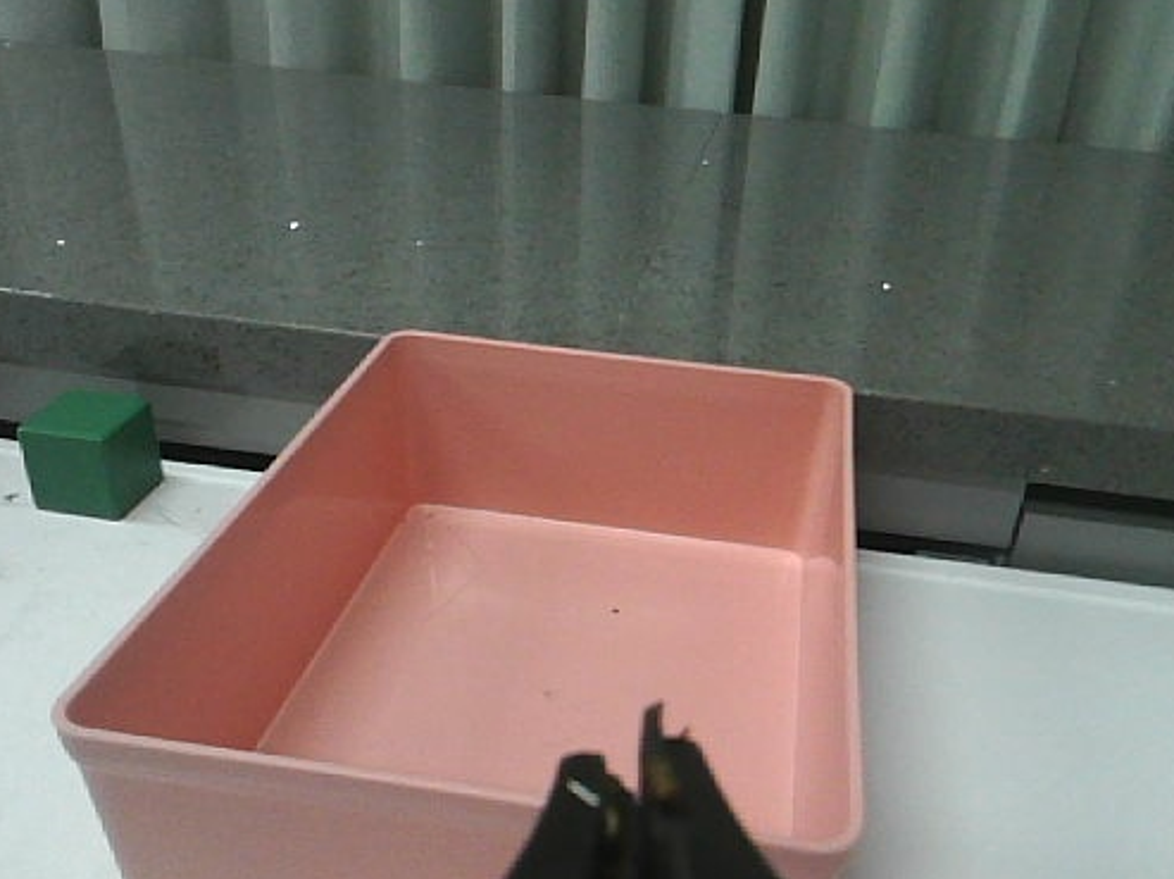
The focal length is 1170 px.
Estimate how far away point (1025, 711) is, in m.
0.532
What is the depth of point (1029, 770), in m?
0.498
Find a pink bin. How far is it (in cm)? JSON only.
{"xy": [510, 546], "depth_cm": 61.6}
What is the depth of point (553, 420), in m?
0.609
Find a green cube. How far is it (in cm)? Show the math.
Pixel: (86, 449)
Edge pixels: (89, 391), (89, 515)
Size in the image = 515 - 391 = 124 px
True size ≈ 6.8 cm
Distance = focal length · true size / size in the image = 1170 · 6.8 / 124 = 64.2 cm
